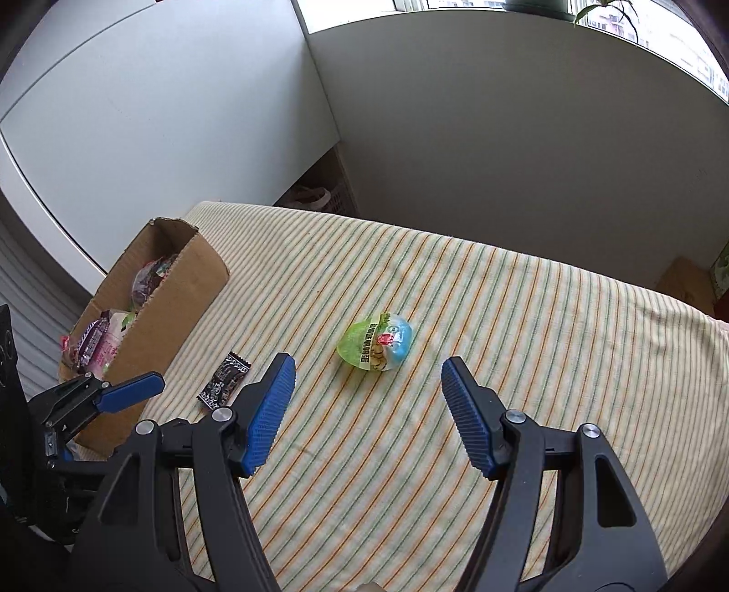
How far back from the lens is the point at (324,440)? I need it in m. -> About 0.162 m.
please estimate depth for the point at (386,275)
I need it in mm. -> Close to 226 mm.
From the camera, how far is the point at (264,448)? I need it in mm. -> Close to 74 mm.
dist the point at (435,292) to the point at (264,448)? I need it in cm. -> That's roughly 16.5 cm.
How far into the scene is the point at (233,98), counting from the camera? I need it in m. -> Close to 0.382 m.
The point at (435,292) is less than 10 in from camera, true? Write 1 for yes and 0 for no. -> 1
